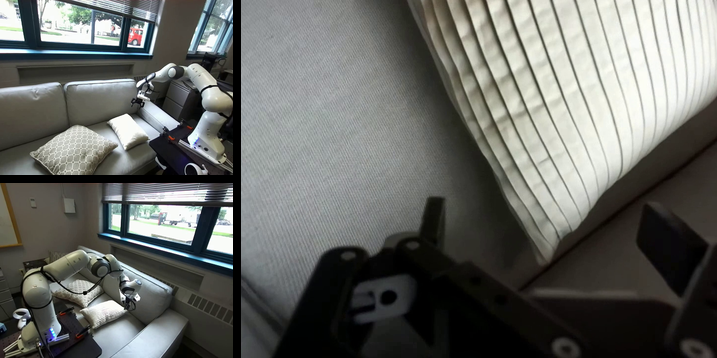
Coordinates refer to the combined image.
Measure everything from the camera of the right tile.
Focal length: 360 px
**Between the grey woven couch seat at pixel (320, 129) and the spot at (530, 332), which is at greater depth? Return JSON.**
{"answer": "grey woven couch seat at pixel (320, 129)"}

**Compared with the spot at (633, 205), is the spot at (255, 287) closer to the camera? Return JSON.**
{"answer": true}

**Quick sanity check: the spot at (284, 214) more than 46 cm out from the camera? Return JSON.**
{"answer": false}

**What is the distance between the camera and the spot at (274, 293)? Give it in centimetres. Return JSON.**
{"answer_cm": 33.9}

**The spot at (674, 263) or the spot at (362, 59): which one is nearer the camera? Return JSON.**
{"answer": "spot at (674, 263)"}

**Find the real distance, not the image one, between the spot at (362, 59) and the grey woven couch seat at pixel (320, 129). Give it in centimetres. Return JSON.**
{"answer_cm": 7.5}

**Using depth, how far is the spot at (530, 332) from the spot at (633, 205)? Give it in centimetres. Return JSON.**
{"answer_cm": 39.4}

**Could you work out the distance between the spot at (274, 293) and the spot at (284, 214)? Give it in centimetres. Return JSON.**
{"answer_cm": 7.7}

